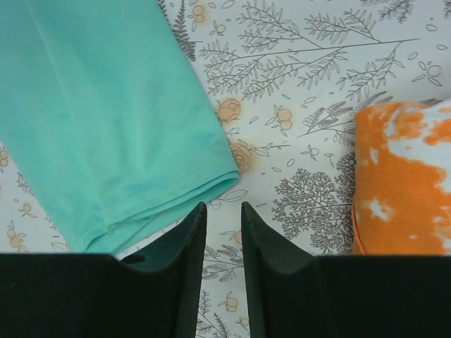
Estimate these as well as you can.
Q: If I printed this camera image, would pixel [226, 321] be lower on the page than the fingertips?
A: yes
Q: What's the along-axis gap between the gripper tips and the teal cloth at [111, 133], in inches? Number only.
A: 4.1
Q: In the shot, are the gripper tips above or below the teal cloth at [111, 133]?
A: below
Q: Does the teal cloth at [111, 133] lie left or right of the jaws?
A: left
